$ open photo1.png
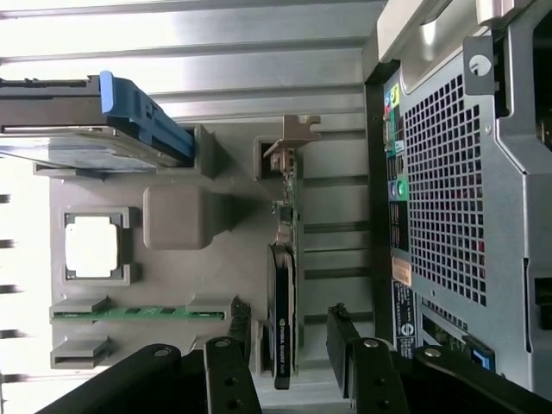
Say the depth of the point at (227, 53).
Somewhere near 29.4 cm.

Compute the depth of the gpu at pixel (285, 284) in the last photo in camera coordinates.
Maybe 21.4 cm.

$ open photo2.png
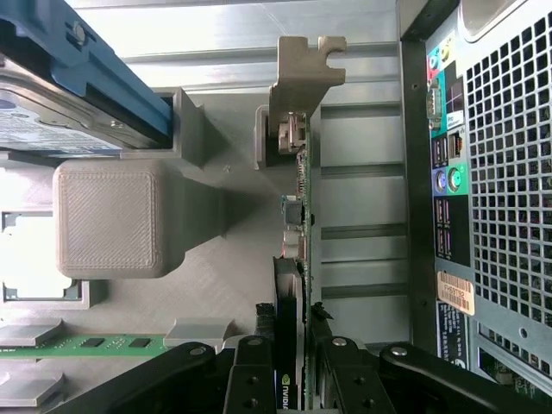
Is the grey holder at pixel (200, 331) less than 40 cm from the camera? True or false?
true

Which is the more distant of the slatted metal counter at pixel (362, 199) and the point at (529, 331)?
The farther one is the slatted metal counter at pixel (362, 199).

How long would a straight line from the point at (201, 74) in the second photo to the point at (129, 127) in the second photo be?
That's roughly 10.1 cm.

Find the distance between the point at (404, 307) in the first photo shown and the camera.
I'd say 27.8 cm.

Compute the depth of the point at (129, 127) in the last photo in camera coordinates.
Somewhere near 14.2 cm.

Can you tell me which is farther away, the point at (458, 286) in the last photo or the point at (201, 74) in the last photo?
It would be the point at (201, 74) in the last photo.

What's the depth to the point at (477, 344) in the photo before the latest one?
About 15.7 cm from the camera.

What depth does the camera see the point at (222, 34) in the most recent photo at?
It's roughly 22.5 cm from the lens.

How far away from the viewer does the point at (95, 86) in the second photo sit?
It's about 10.8 cm away.

